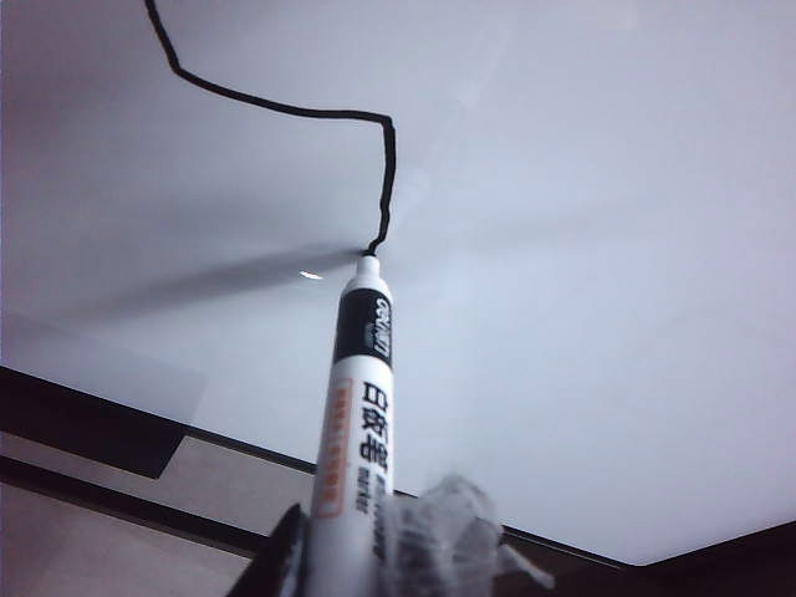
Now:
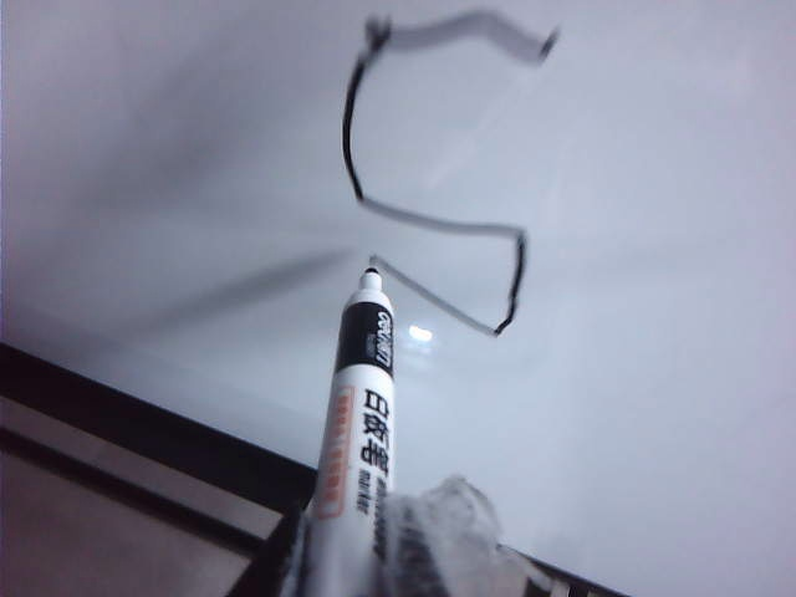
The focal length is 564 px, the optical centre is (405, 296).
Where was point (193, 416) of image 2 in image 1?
[13, 369]
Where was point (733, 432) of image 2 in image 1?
[618, 356]
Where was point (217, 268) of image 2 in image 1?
out of view
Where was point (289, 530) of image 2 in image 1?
on the gripper
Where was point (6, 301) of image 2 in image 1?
out of view
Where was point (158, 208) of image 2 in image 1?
out of view
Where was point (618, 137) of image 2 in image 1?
out of view
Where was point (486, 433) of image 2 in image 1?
hidden
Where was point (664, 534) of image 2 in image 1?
[544, 465]
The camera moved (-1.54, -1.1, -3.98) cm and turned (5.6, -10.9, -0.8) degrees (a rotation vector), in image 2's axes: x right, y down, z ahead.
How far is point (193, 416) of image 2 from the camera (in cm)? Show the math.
Same point in image 1: (13, 369)
Lens distortion: small
Corrected for the turn = (13, 369) rotated by (-5.6, 10.9, 0.8) degrees = (149, 411)
Shift in x = 149 − 193 = -44 px
Pixels from centre = 149 − 405 = -256 px
Depth = (focal length × move right − pixels from centre × move ahead) / shift = (564 × (-1.54) − (-256) × (-3.98)) / (-44) = (-868.56 − 1018.88) / (-44) = -1887.44 / (-44) = 42.9 cm
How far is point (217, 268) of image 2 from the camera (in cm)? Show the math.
Same point in image 1: out of view, so can't triangulate
Estimated depth ≈ 26.0 cm
